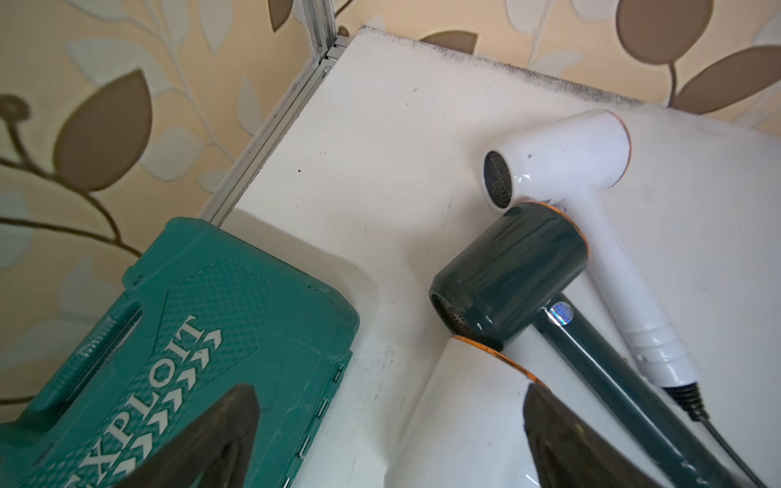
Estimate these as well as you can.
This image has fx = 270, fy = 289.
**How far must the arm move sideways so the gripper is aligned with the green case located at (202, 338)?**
14.1 cm to the left

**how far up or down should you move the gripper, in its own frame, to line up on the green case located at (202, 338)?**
6.6 cm down

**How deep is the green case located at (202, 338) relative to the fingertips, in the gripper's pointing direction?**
Around 9.1 cm

